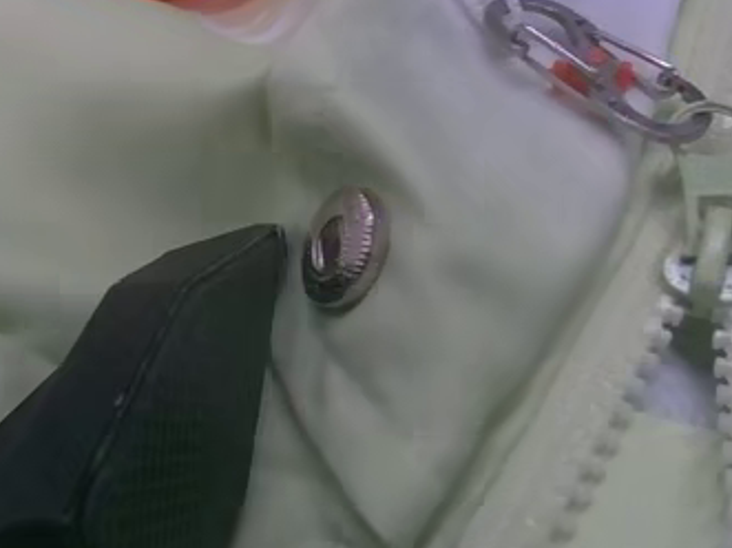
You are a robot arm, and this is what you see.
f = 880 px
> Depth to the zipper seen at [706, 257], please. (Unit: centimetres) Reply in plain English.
The camera's distance to the zipper seen at [706, 257] comes out to 9.2 cm.
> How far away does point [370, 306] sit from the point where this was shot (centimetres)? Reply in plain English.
Point [370, 306] sits 9.7 cm from the camera.
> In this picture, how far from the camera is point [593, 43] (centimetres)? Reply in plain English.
Measured from the camera, point [593, 43] is 10.6 cm away.
